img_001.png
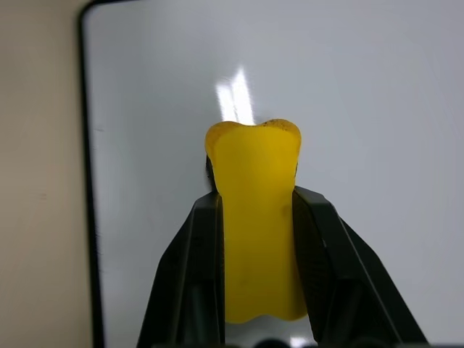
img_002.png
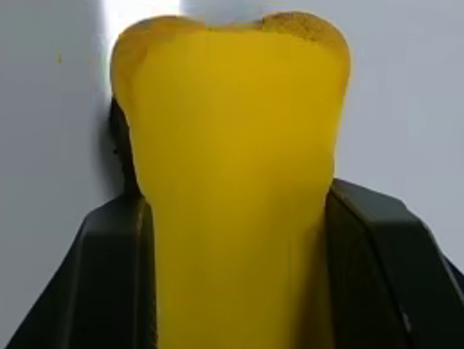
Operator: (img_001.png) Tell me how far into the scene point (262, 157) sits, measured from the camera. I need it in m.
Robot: 0.094 m
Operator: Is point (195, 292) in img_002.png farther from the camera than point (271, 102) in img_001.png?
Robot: no
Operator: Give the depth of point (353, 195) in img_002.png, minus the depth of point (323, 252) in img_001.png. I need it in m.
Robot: 0.030 m
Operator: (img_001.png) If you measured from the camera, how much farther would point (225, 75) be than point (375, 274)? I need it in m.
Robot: 0.076 m
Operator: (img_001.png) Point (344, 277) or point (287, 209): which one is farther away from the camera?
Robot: point (287, 209)
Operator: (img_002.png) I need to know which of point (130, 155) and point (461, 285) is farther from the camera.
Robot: point (130, 155)
